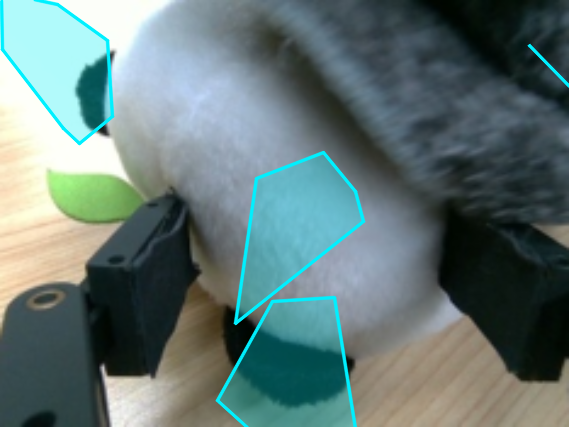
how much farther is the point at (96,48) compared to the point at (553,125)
7.1 inches
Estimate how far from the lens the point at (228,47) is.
3.1 inches
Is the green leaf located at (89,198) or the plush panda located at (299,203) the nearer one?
the plush panda
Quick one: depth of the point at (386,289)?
3.2 inches
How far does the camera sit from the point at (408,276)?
3.3 inches
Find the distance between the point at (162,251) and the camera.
2.8 inches
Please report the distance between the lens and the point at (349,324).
3.2 inches
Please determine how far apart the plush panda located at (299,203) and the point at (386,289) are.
1.0 inches
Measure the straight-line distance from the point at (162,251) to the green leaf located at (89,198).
4.7 inches
